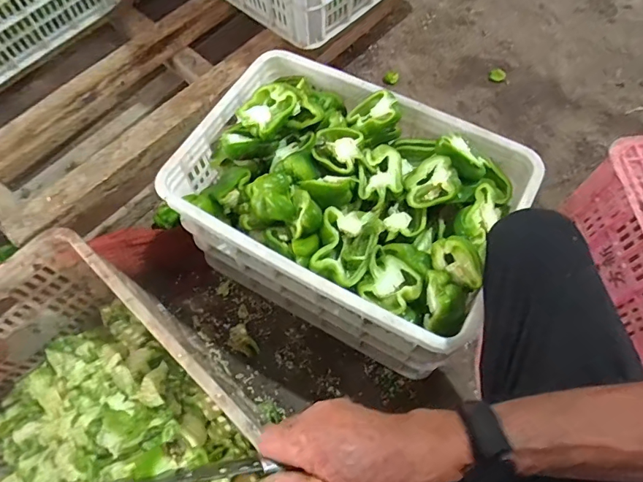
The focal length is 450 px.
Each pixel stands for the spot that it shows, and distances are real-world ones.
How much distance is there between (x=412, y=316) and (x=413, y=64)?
2.434 feet

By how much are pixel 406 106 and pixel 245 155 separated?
0.268 metres

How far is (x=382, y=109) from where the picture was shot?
0.707 meters

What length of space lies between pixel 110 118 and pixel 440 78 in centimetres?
80.0

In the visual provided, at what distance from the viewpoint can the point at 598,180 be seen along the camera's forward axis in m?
0.735

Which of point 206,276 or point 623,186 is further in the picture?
point 206,276

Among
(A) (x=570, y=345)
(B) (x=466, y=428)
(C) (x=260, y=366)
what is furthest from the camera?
(C) (x=260, y=366)

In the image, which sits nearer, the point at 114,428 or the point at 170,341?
the point at 170,341

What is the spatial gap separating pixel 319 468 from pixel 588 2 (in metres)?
1.466

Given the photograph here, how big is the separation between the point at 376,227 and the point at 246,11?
0.672 metres

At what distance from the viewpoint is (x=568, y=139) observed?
1.066 m

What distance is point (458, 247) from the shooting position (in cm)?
58.4

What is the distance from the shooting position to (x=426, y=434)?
0.341m

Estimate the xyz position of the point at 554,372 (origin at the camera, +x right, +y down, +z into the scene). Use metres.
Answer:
(0.222, 0.126, 0.427)

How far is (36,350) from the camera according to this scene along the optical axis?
75.1 cm

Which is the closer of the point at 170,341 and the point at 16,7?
the point at 170,341

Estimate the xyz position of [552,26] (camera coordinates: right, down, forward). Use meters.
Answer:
(0.601, -0.559, 1.164)

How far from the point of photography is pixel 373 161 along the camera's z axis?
0.695 metres

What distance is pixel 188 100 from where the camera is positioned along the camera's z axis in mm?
907

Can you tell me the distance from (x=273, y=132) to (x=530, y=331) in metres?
0.463

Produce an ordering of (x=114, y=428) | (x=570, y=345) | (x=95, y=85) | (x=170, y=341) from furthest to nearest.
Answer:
1. (x=95, y=85)
2. (x=114, y=428)
3. (x=170, y=341)
4. (x=570, y=345)

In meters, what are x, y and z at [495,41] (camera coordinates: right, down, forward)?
(0.458, -0.525, 1.175)

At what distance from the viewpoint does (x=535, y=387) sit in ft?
1.450
